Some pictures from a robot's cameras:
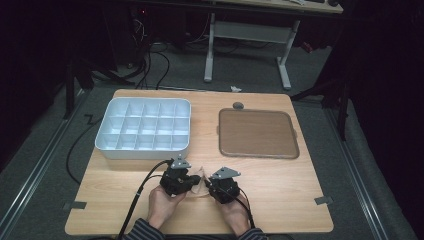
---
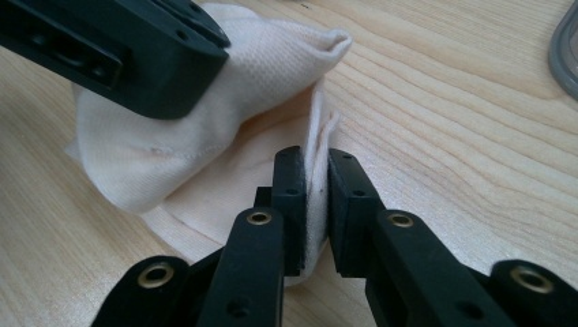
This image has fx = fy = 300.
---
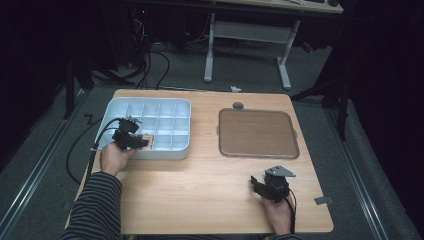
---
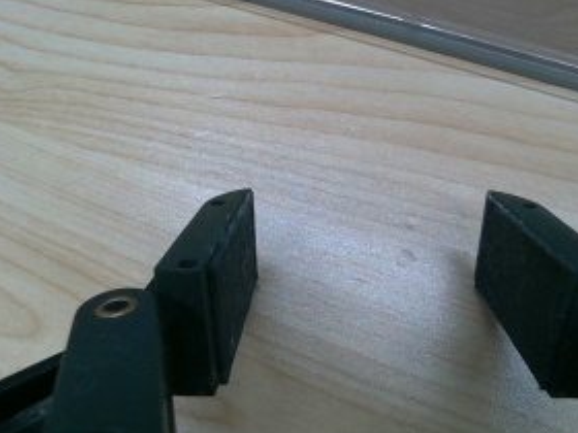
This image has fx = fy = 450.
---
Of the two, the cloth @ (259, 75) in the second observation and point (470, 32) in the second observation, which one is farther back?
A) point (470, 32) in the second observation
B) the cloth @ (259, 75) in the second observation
A
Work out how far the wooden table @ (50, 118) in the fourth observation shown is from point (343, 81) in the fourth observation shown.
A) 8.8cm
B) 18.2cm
A
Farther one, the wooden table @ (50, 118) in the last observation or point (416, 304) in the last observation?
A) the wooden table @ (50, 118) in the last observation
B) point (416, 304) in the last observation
A
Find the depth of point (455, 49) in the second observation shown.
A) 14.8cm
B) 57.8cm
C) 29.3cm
A
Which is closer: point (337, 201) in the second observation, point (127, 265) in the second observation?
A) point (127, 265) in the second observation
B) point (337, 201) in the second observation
B
